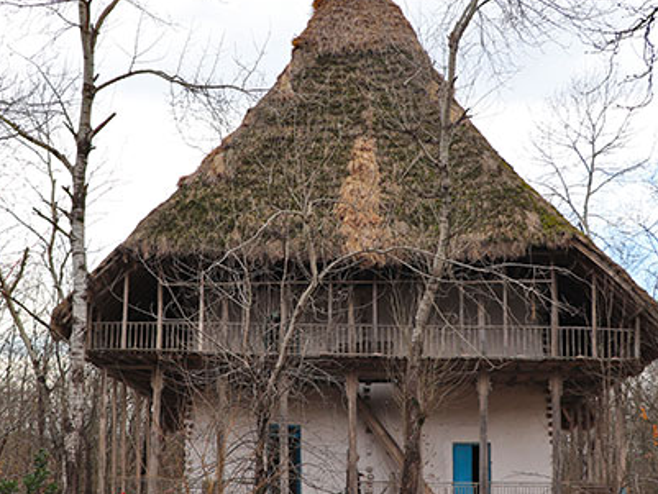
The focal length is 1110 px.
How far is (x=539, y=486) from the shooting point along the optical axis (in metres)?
22.5

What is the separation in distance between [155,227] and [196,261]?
1088 millimetres

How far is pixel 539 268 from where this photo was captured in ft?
69.7

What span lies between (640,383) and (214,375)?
19.0 m

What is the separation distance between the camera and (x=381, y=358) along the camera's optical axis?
21380 mm

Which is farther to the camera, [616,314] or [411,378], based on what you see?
[616,314]

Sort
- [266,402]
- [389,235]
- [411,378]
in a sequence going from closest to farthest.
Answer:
[266,402]
[411,378]
[389,235]

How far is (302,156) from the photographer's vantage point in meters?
22.7

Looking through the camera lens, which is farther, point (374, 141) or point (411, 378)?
point (374, 141)

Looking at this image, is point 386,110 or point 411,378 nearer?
point 411,378

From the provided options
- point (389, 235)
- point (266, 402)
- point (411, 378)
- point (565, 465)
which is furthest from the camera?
point (565, 465)

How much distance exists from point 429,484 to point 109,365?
6.97 metres

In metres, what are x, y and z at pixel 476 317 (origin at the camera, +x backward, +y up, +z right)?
(-22.68, -1.43, 2.98)

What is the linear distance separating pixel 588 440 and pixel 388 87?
9293mm

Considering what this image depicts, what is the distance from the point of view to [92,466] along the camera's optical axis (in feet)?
111

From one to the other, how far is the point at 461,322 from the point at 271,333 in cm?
371

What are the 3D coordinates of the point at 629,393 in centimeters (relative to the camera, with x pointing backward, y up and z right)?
(-3562, -462, 948)

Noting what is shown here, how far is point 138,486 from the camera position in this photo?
2051 cm

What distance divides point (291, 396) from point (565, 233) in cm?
636

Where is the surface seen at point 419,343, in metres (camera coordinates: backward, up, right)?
(-17.88, -1.55, 1.44)

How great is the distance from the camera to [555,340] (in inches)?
841

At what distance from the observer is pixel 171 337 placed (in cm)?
2176

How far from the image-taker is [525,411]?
23630 millimetres
